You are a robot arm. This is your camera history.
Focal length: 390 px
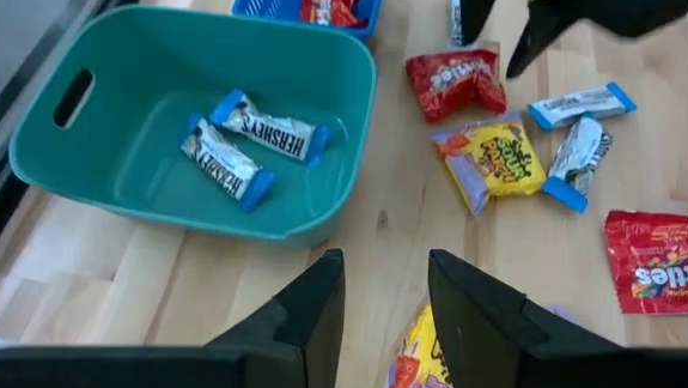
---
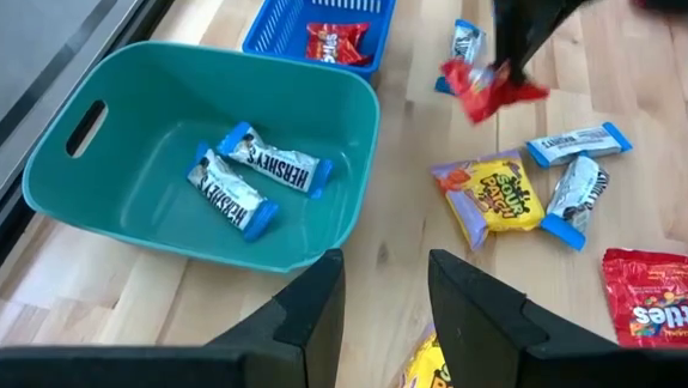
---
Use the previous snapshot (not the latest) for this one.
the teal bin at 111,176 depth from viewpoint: 295 mm
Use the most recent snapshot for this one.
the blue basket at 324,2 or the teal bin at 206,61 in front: the teal bin
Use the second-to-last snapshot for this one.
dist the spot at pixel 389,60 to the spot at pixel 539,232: 195 mm
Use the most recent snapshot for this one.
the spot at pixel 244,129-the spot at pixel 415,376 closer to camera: the spot at pixel 415,376
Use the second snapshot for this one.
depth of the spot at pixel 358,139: 299 mm
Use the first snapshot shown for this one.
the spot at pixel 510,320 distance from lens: 65 mm
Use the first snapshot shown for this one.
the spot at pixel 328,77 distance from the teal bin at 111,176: 180 mm
